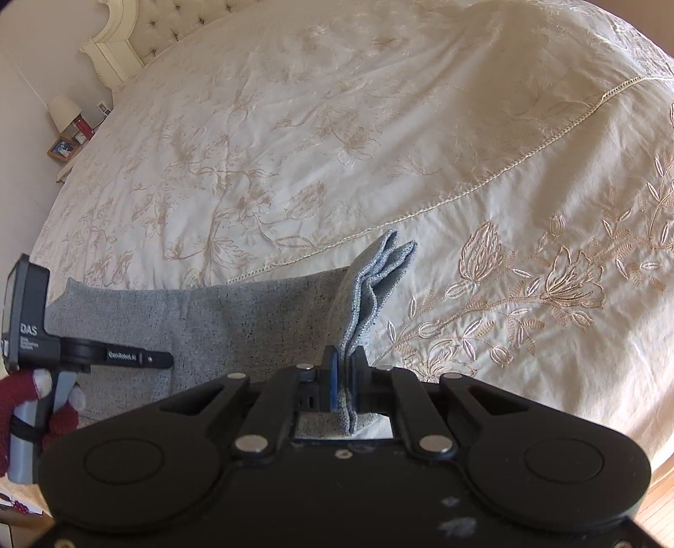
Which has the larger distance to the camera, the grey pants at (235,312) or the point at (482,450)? The grey pants at (235,312)
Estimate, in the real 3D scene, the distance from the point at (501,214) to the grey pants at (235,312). ~27.1 centimeters
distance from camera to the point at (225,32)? ~94.2 centimeters
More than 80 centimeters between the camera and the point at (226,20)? Yes
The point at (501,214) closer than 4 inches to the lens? No
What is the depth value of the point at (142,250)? ~41.0 centimeters
